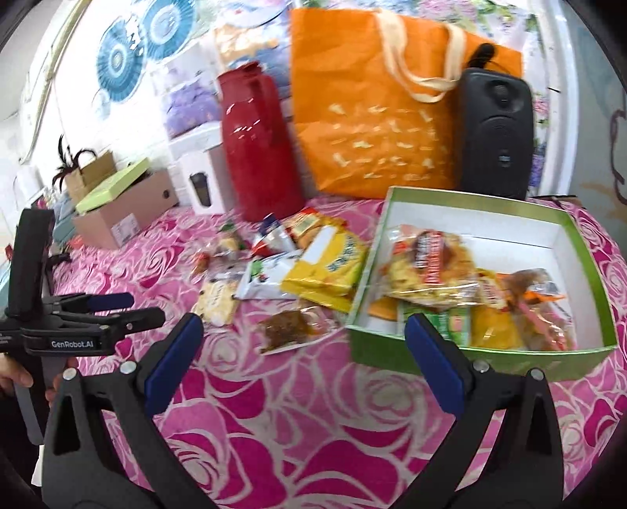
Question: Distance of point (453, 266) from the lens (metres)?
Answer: 0.182 metres

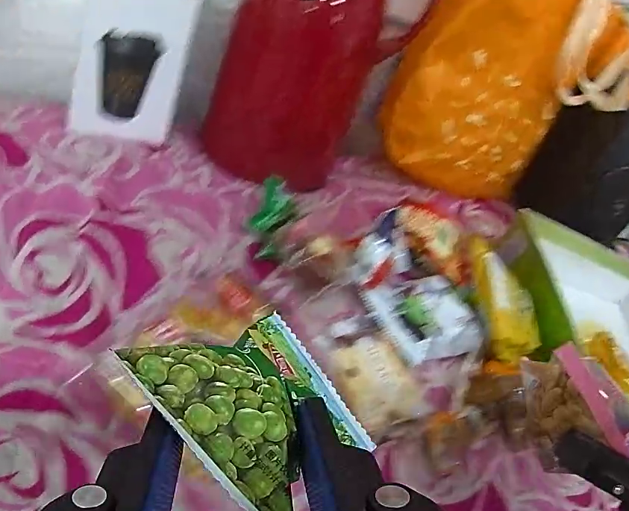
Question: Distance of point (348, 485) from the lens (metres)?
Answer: 0.079 metres

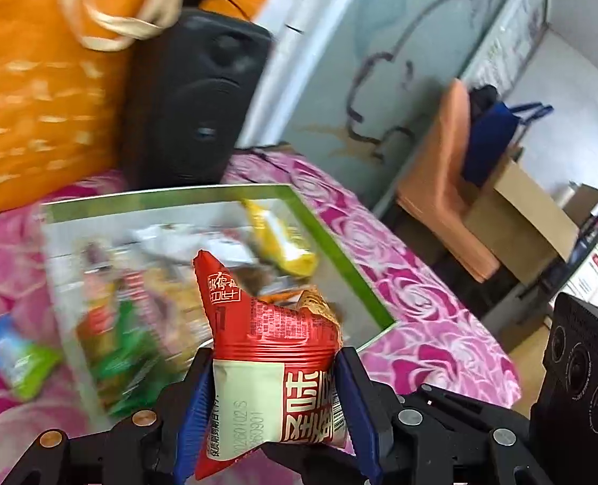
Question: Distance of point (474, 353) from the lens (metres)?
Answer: 0.440 metres

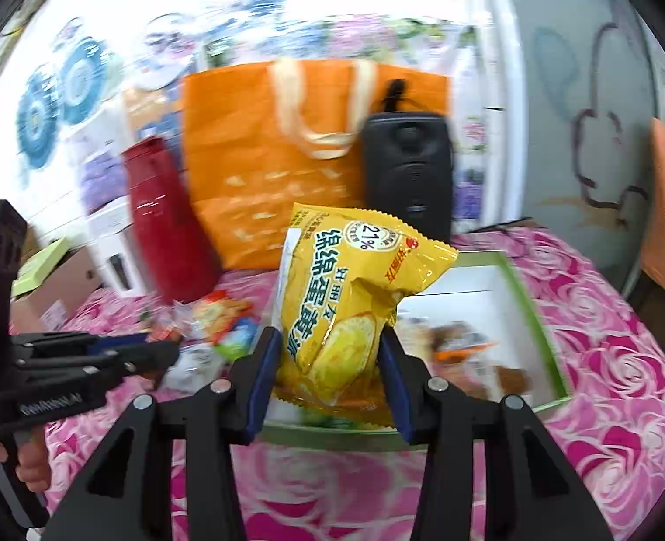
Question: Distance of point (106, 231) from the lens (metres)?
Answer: 0.471 metres

